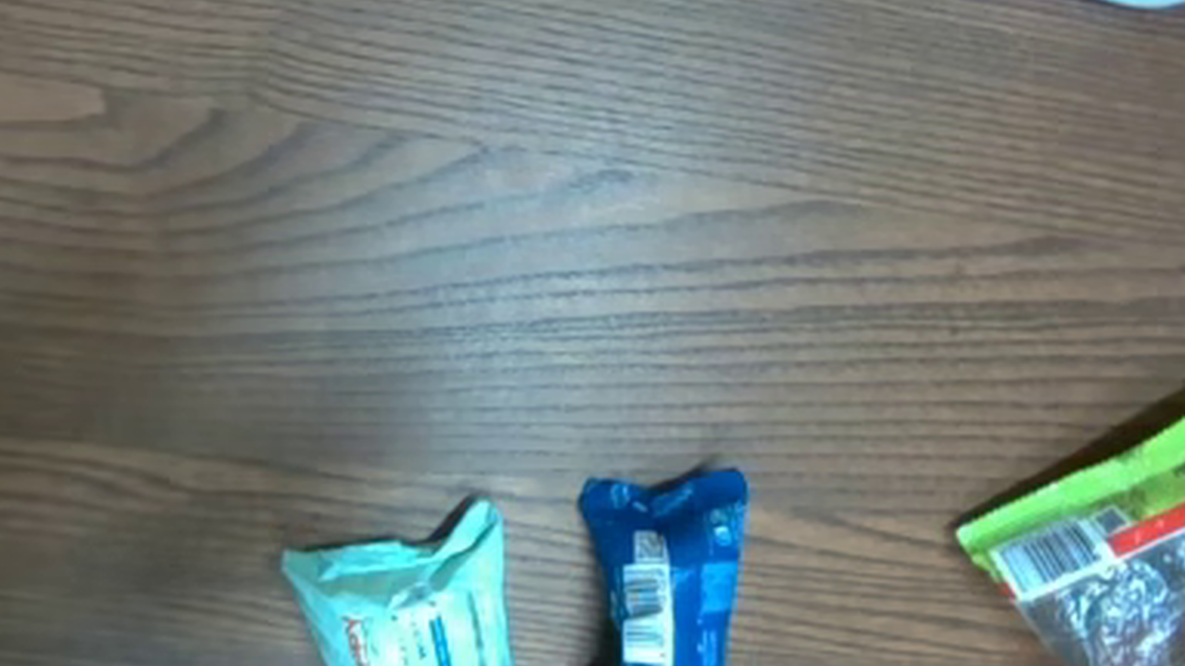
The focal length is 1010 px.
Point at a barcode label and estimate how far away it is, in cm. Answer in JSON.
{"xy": [1060, 553], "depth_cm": 39.1}
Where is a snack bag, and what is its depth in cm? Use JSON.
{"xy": [399, 599], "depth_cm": 34.1}
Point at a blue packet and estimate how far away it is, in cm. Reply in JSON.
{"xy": [661, 528], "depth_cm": 36.5}
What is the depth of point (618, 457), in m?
0.38
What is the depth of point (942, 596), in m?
0.41
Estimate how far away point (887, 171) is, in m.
0.38
